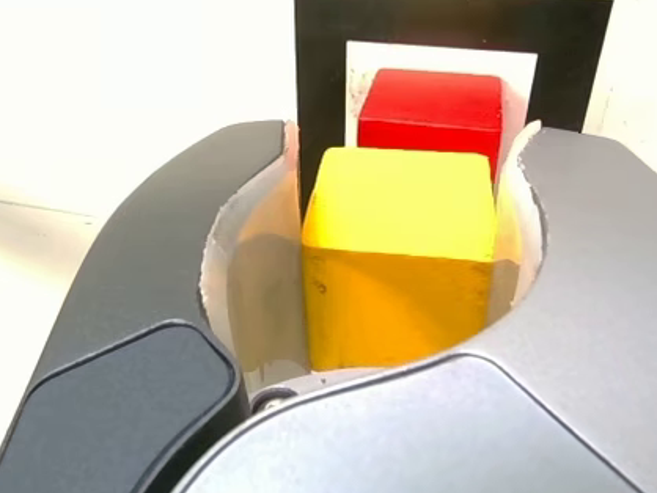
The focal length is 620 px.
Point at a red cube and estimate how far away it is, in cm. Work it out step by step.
Location: (439, 112)
Edges: (364, 106), (502, 129)
Size in pixels = √((502 - 364)² + (129 - 106)²) = 140 px
True size ≈ 4.0 cm
Distance = focal length × true size / size in pixels = 620 × 4.0 / 140 = 17.7 cm
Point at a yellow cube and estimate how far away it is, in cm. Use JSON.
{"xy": [373, 273], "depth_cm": 11.9}
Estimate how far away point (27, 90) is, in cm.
25.6
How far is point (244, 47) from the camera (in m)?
0.219
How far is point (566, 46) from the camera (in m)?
0.189
